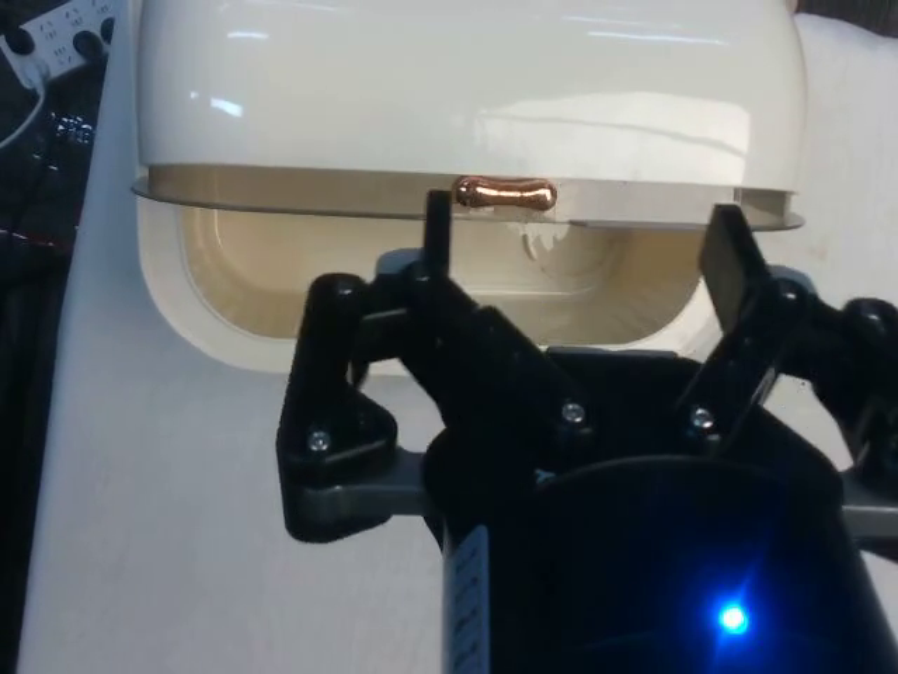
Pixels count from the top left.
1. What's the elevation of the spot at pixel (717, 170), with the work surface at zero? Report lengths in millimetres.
263 millimetres
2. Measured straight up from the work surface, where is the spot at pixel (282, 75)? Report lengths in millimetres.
264 millimetres
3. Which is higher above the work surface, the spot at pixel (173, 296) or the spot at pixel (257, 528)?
the spot at pixel (173, 296)
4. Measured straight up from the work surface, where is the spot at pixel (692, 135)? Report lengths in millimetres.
261 millimetres
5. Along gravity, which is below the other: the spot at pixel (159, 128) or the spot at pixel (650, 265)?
the spot at pixel (650, 265)
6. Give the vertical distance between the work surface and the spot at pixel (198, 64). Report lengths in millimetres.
260 millimetres
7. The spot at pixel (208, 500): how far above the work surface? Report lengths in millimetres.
0 millimetres
